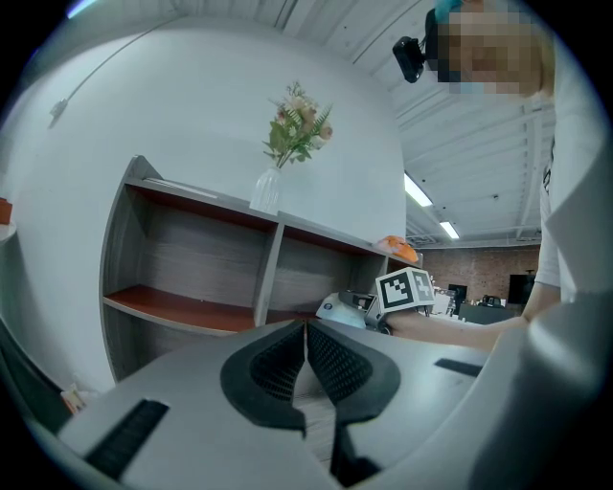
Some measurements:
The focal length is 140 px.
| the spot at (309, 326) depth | 10.0 cm |
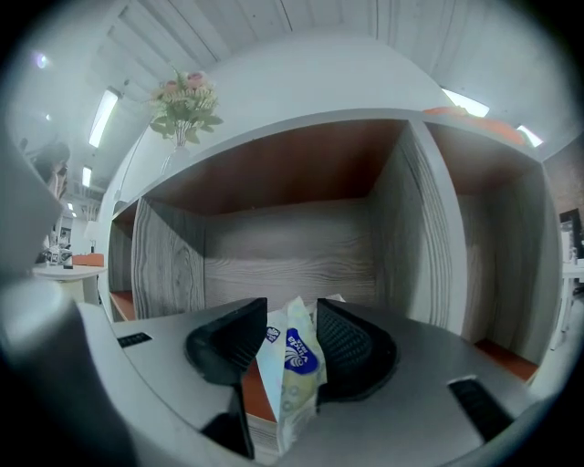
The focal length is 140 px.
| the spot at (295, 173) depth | 13.0 cm |
